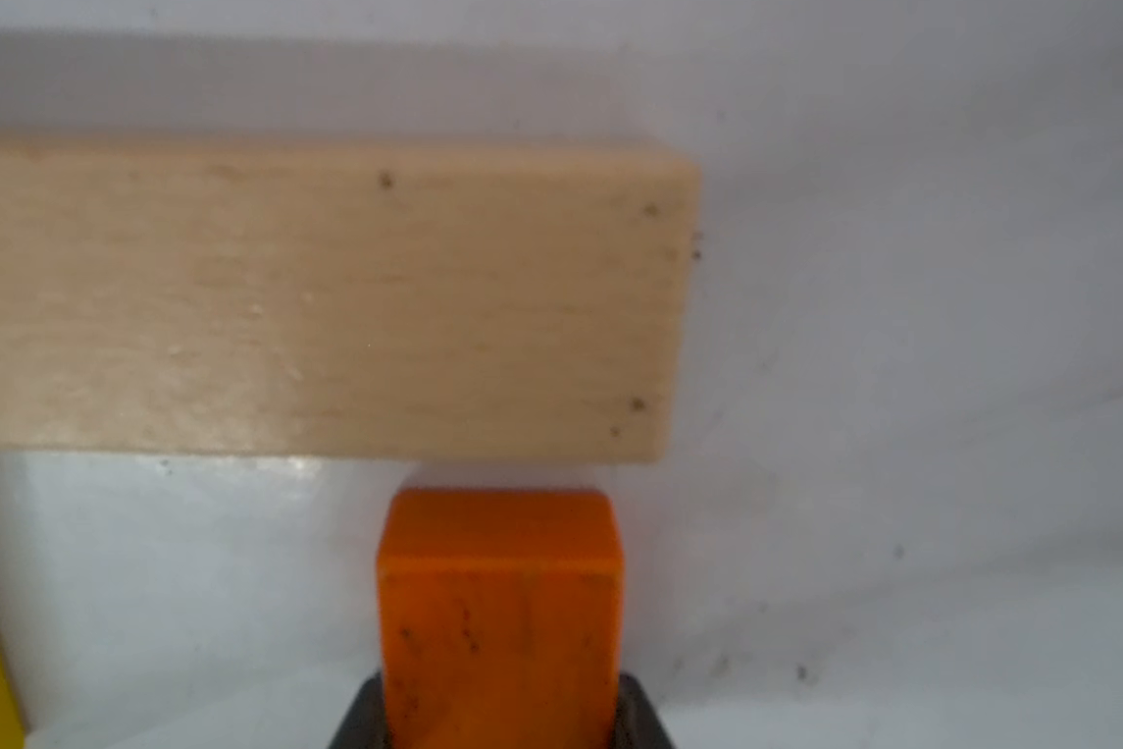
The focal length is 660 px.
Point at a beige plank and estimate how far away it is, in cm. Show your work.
Pixel: (264, 298)
Edges: (199, 451), (205, 139)
Apparent size = sqrt((205 - 199)^2 + (451 - 139)^2) = 312 px
True size ≈ 2.9 cm
Depth = focal length * true size / apparent size = 660 * 2.9 / 312 = 6.1 cm
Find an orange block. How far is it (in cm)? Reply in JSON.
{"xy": [499, 568], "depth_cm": 7.0}
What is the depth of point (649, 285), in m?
0.061
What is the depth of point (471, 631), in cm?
7.2
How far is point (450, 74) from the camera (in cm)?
6.8
